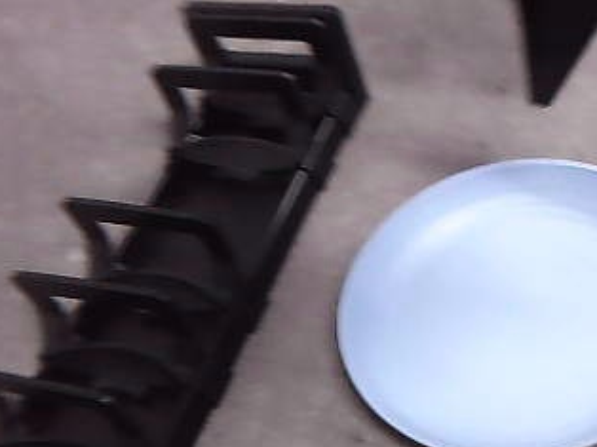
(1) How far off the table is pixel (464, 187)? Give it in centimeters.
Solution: ~1.7 cm
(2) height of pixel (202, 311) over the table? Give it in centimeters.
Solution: ~2.8 cm
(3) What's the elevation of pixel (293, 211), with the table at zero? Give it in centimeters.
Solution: ~1.6 cm
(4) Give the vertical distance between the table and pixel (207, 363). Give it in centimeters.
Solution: ~2.3 cm
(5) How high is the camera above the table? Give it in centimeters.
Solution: ~40.6 cm
